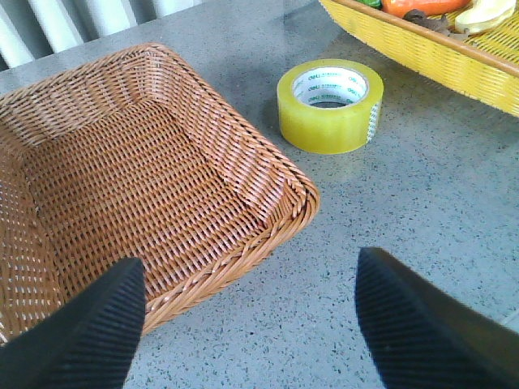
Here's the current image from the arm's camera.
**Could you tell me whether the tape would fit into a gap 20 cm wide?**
Yes.

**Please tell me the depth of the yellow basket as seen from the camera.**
Its depth is about 38.3 cm.

